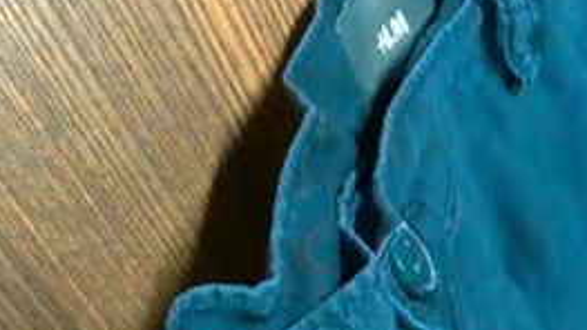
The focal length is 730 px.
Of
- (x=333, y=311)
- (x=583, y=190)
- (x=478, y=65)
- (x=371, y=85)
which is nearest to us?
(x=333, y=311)

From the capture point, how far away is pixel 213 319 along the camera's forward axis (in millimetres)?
141

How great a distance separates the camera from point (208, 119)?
18.4 cm

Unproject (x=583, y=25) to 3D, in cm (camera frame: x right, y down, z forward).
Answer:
(9.2, -4.4, 25.1)

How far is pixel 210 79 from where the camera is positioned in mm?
184

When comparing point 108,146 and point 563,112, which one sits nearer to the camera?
point 108,146

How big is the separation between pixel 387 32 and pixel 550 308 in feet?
0.35

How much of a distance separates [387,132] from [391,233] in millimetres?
26

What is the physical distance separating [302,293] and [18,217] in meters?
0.07

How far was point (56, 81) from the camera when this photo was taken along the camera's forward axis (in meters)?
0.16

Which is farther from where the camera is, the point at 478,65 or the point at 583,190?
the point at 583,190

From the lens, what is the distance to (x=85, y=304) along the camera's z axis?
165 mm

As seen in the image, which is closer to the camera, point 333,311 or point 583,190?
point 333,311

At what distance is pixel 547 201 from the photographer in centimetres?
23.9

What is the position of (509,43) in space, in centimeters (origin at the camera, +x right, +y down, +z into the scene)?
(6.3, -3.5, 22.9)

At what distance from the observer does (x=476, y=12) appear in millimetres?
223

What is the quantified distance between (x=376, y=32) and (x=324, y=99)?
0.03 metres

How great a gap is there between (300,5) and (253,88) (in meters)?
0.03

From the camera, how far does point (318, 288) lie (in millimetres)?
169

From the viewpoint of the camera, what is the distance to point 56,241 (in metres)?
0.16

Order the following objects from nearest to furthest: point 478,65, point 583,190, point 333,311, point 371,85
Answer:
point 333,311 < point 371,85 < point 478,65 < point 583,190

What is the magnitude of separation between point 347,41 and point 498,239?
0.263ft

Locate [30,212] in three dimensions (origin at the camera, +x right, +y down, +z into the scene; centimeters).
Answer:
(-5.9, 1.1, 15.7)
